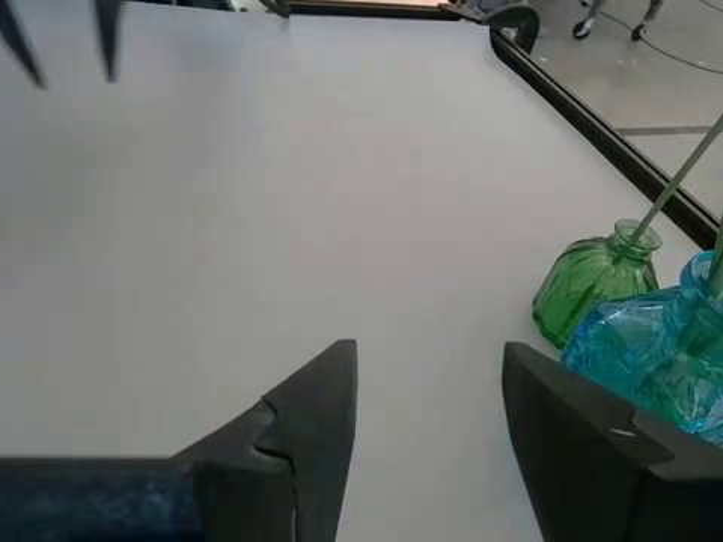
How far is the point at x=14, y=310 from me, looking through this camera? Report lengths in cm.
I'd say 27.1 centimetres.
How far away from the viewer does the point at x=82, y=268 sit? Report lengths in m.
Roughly 0.297 metres from the viewpoint.
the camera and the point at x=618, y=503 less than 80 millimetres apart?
Yes.
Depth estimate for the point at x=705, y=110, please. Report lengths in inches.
That's 114.4 inches.
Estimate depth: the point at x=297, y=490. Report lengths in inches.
About 2.3 inches from the camera.
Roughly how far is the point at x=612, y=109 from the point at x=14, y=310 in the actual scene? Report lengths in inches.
That's roughly 122.2 inches.
